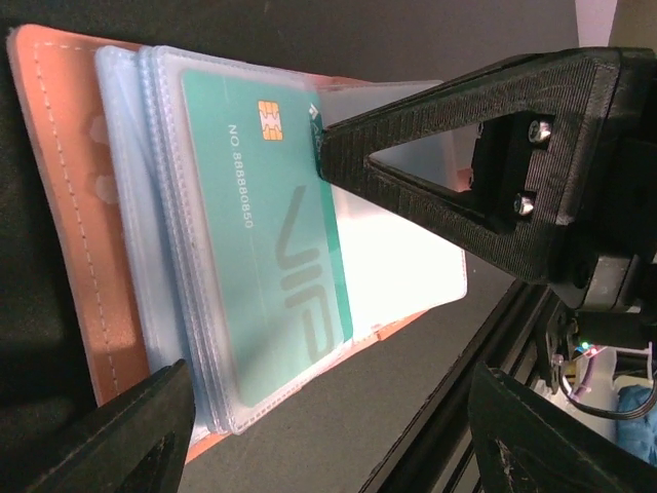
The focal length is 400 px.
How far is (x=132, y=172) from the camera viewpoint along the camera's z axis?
88mm

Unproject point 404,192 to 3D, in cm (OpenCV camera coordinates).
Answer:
(2.4, -1.8, 12.8)

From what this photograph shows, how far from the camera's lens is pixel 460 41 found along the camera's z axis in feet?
0.801

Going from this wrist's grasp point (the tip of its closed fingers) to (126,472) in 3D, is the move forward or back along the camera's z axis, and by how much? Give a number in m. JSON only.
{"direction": "back", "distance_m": 0.028}

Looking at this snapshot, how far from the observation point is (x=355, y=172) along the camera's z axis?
0.129 meters

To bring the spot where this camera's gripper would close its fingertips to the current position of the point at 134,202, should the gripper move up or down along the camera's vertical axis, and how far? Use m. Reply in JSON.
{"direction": "up", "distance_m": 0.044}

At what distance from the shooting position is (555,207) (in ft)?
0.370

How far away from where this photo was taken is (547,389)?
353 mm

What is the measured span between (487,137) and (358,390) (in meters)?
0.108

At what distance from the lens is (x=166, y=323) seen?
94 mm

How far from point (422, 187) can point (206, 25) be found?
0.080 m

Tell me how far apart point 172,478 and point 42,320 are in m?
0.043

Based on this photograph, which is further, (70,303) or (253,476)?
(253,476)

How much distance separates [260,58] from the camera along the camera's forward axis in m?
0.129

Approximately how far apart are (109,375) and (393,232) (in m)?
0.107

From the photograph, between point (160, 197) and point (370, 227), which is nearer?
point (160, 197)

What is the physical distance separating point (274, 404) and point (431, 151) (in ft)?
0.350

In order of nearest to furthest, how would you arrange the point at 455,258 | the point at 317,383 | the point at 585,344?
the point at 317,383, the point at 455,258, the point at 585,344

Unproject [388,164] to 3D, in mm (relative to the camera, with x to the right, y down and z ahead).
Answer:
(21, -30, 142)

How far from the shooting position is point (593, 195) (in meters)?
0.110

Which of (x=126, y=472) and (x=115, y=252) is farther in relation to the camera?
(x=115, y=252)

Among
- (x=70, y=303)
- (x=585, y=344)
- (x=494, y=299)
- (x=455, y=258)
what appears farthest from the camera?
(x=585, y=344)

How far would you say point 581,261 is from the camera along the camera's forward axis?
11.0 centimetres

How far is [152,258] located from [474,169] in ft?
0.371

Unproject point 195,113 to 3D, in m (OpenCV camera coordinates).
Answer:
(-0.032, -0.033, 0.096)

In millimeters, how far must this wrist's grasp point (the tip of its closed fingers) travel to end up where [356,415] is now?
74

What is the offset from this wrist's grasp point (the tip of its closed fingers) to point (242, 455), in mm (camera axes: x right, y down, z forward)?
(-27, 29, 25)
